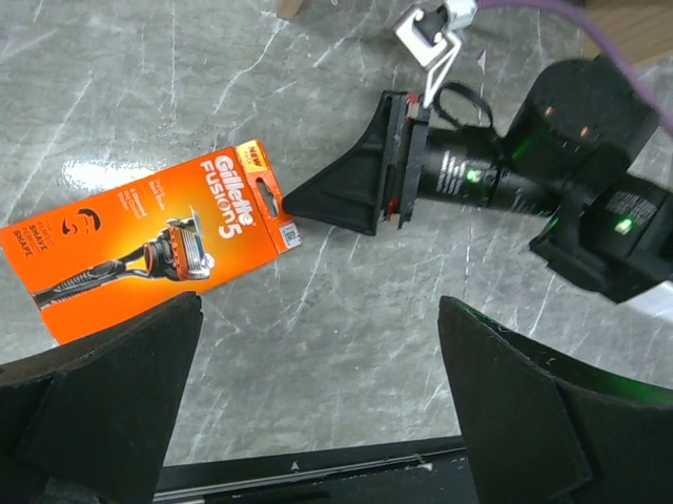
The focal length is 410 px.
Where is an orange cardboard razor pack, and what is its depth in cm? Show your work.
Location: (99, 259)
Endpoints: (26, 288), (280, 193)
Size in pixels = sqrt((280 - 26)**2 + (288 - 193)**2) = 271 px
Real size ~ 19.9 cm
Distance = focal length * real size / size in pixels = 410 * 19.9 / 271 = 30.1 cm
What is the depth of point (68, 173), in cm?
31.4
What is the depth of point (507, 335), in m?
0.103
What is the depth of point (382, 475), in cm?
42.4
